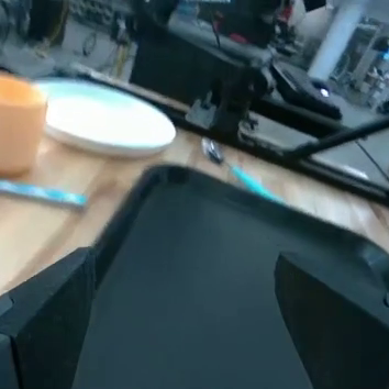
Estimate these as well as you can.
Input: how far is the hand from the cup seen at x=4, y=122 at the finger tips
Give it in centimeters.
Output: 32.1
